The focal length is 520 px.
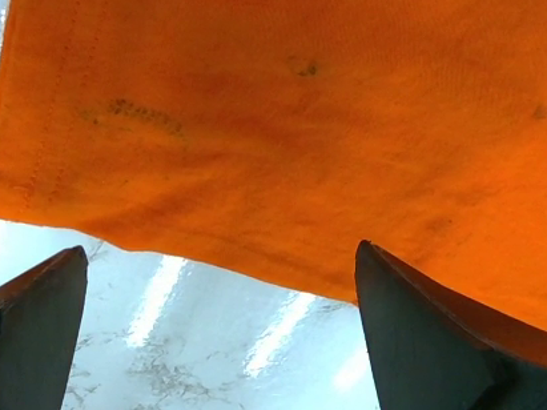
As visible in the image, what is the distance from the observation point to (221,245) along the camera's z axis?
187 mm

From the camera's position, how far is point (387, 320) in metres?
0.12

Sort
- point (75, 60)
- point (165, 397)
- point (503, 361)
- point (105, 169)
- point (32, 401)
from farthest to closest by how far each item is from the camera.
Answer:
point (165, 397) > point (105, 169) > point (75, 60) > point (32, 401) > point (503, 361)

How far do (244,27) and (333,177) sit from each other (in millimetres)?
60

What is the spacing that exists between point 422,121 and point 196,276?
0.317ft

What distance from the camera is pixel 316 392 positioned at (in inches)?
10.25

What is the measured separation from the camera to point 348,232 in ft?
0.63

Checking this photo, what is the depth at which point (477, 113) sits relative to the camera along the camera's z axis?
0.551ft

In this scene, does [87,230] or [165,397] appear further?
[165,397]

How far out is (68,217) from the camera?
0.17 metres

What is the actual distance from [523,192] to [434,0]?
3.29 inches

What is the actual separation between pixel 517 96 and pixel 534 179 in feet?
0.12

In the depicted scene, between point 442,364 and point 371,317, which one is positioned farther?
point 371,317

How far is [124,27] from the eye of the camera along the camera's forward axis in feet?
0.43

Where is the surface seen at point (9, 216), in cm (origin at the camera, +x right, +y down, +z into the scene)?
(-8.5, 0.4, 16.2)

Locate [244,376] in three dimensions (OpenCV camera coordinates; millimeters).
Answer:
(-14, 79, 242)

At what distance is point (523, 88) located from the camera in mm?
164

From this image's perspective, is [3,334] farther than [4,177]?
No

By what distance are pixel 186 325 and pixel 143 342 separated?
0.02m

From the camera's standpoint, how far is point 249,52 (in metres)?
0.14

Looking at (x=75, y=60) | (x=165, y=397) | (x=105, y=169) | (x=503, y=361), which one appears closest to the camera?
(x=503, y=361)

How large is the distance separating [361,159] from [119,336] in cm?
12.1

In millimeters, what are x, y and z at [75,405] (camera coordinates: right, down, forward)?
(-93, 94, 238)
